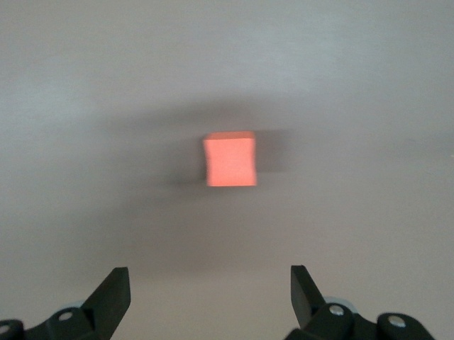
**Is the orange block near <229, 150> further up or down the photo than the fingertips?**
up

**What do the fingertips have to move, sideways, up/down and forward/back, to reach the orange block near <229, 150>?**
1 centimetre to the right, 6 centimetres up, 20 centimetres forward

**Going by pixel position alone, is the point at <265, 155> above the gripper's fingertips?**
yes

